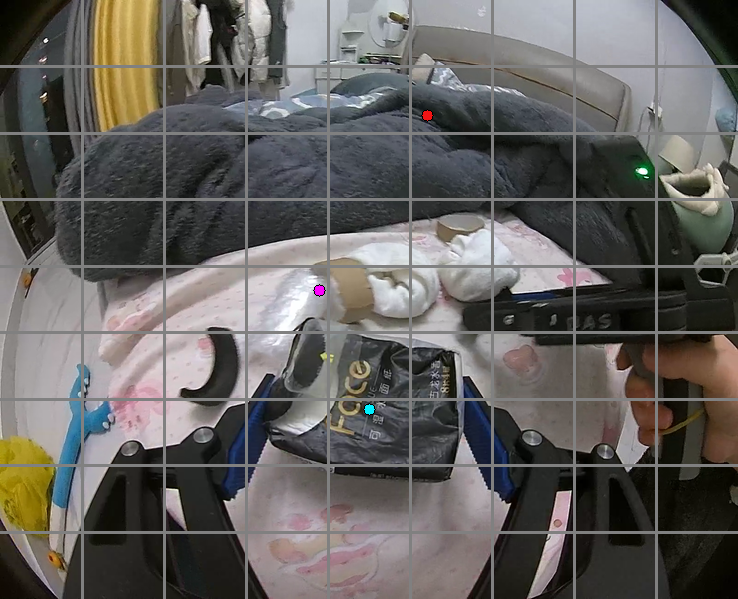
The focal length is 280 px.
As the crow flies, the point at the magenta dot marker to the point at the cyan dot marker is 9.7 centimeters.
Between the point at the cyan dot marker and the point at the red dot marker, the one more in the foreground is the point at the cyan dot marker.
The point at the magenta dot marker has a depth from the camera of 17.4 centimeters.
